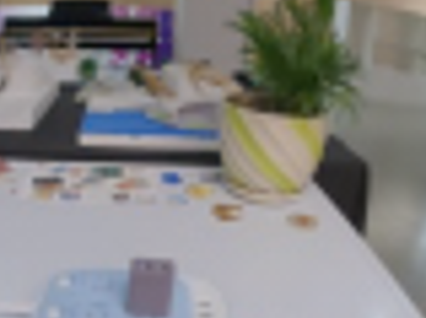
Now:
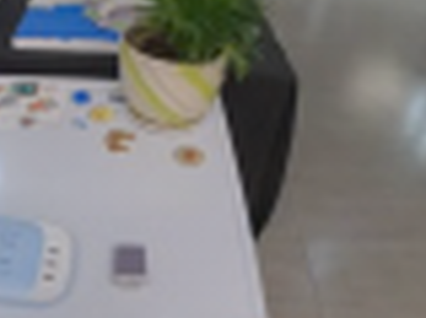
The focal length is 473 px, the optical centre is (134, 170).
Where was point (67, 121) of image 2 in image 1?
[164, 197]
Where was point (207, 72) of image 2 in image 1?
[317, 128]
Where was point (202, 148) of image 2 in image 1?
[313, 214]
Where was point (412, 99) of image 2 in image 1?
out of view
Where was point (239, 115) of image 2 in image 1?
hidden
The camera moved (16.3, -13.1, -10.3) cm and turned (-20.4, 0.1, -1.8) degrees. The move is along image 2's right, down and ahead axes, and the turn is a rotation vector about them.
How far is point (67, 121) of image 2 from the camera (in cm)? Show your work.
Match in image 1: (164, 197)
Lens distortion: small
Without the rotation = (164, 197) rotated by (20.4, -0.1, 1.8) degrees = (166, 25)
Parallax in x = 166 − 67 = 99 px
Pixels from centre = 166 − 134 = 32 px
Depth = (focal length × move right − pixels from centre × move ahead) ÷ parallax = (473 × 16.3 − 32 × (-10.3)) ÷ 99 = (7709.9 − (-329.6)) ÷ 99 = 8039.5 ÷ 99 = 81.2 cm
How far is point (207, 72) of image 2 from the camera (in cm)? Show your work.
Match in image 1: (317, 128)
Lens distortion: too large to triangulate
Depth by eye ≈ 70.7 cm
